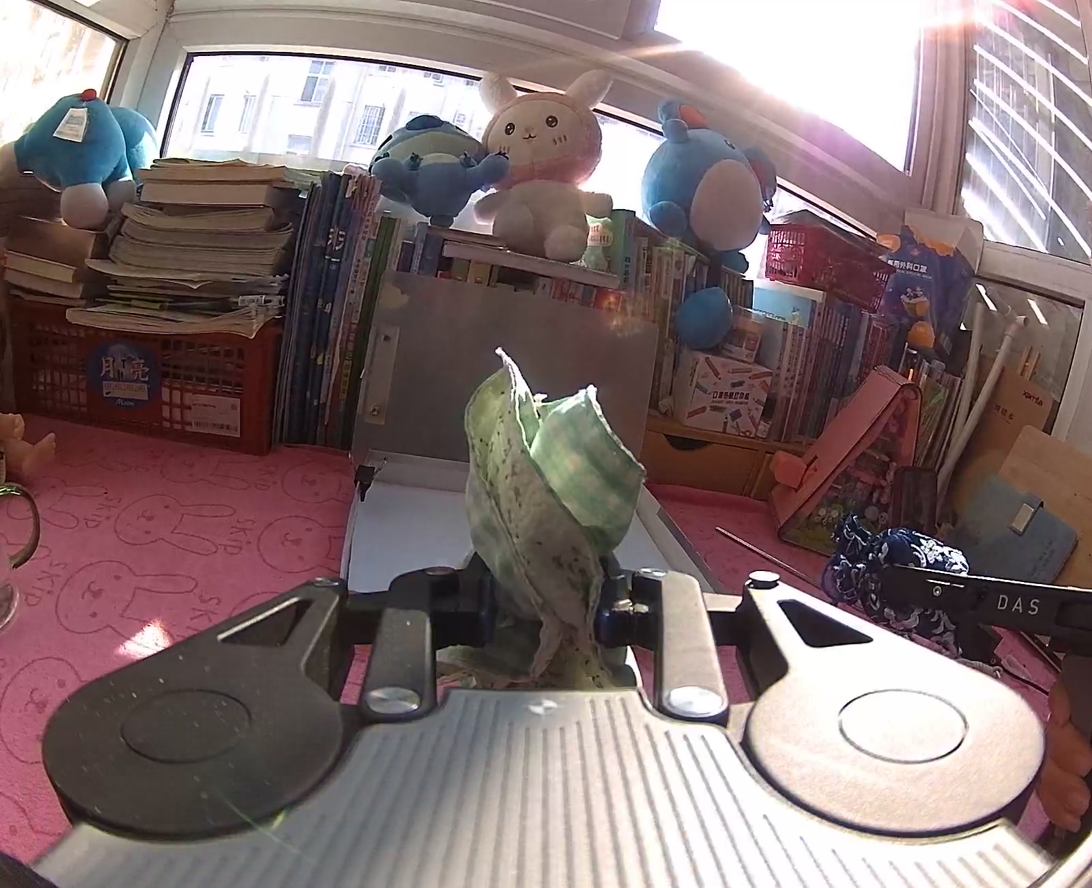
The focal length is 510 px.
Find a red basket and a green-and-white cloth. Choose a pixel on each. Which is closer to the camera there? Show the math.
Red basket: pixel (813, 257), depth ≈ 64.0 cm
Green-and-white cloth: pixel (551, 488), depth ≈ 11.2 cm
Comparison: 11.2 < 64.0
Answer: green-and-white cloth
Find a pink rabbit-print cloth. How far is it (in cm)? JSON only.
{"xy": [161, 537], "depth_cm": 30.5}
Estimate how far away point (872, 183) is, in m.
0.734
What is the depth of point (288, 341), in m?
0.466
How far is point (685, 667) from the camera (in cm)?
6.9
